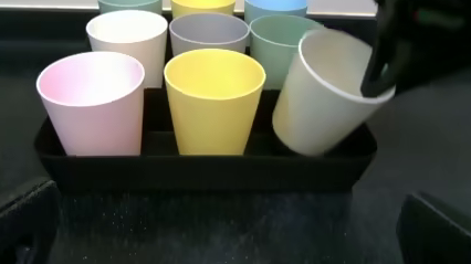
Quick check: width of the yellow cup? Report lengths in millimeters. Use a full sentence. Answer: The breadth of the yellow cup is about 68mm.
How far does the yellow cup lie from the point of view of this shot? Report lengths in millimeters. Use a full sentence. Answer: The photo places the yellow cup at a depth of 246mm.
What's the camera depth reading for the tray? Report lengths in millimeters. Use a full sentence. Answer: Seen from the camera, the tray lies at a depth of 273mm.
